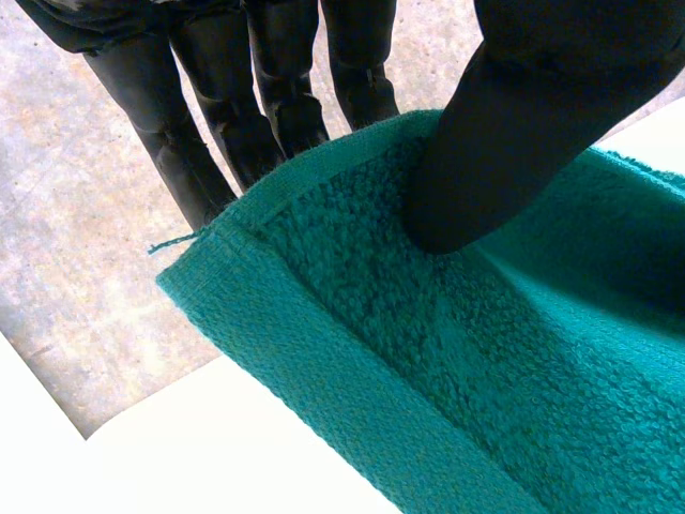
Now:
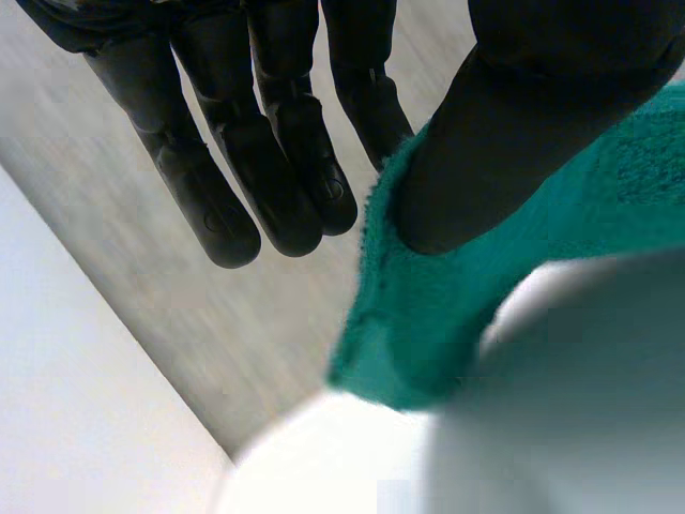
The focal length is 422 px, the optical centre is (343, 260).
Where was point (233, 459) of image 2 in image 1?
[86, 436]
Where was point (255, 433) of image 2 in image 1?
[113, 409]
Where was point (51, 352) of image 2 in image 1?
out of view
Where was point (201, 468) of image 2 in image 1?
[46, 444]
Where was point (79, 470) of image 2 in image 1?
out of view
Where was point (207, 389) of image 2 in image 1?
[63, 363]
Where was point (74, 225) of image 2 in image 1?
out of view
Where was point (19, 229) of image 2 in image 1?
out of view
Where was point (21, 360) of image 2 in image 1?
out of view
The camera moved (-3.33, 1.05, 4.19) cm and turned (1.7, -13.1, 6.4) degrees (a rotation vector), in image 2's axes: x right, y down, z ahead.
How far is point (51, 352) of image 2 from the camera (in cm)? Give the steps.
Same point in image 1: out of view, so can't triangulate
Depth ≈ 45.6 cm
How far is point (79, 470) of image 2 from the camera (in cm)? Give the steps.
Same point in image 1: out of view, so can't triangulate
Depth ≈ 39.8 cm
